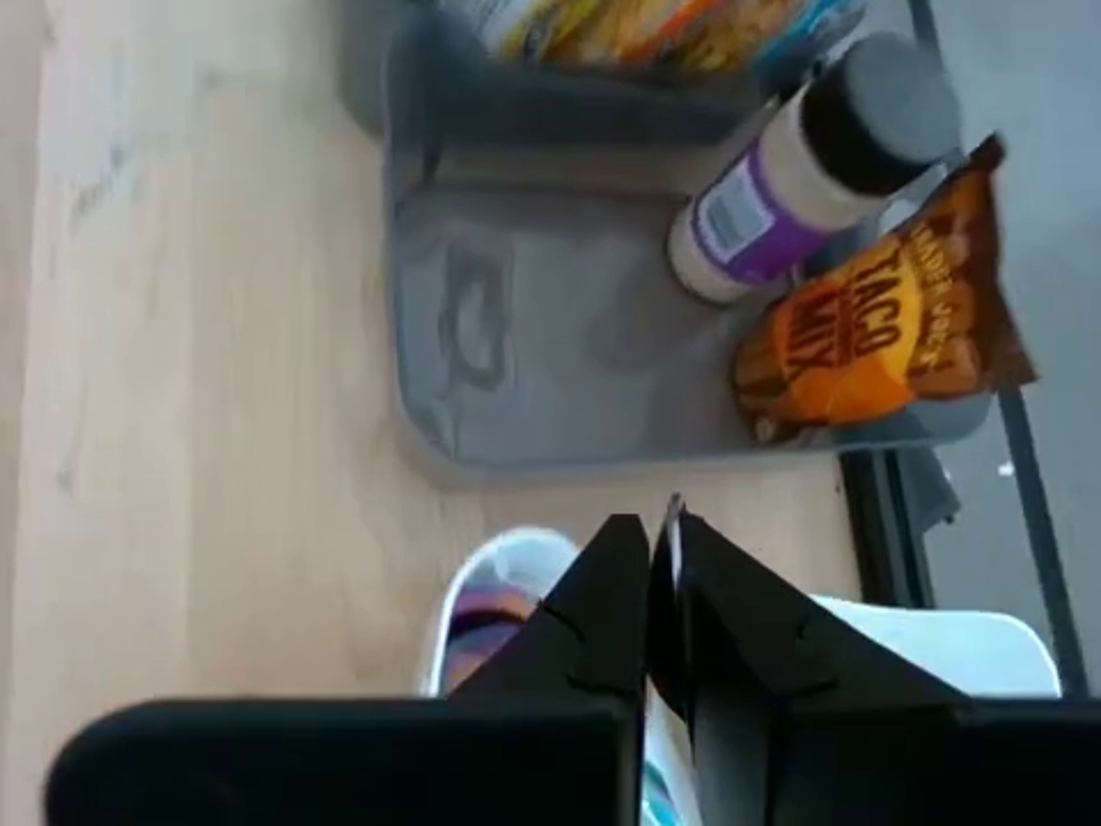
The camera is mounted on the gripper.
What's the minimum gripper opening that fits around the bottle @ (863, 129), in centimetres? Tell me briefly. Edge to edge, the bottle @ (863, 129) spans 4.3 cm.
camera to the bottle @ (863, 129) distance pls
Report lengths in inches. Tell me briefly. The depth of the bottle @ (863, 129) is 8.6 in.
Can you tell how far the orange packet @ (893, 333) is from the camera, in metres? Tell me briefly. The range from the camera to the orange packet @ (893, 333) is 0.234 m.
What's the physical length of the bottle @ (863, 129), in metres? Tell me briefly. From one end to the other, the bottle @ (863, 129) is roughly 0.118 m.
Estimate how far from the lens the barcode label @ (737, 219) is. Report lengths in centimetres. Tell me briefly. The depth of the barcode label @ (737, 219) is 27.2 cm.
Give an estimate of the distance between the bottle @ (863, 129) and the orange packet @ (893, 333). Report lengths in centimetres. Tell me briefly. A string stretched from the bottle @ (863, 129) to the orange packet @ (893, 333) would measure 6.3 cm.
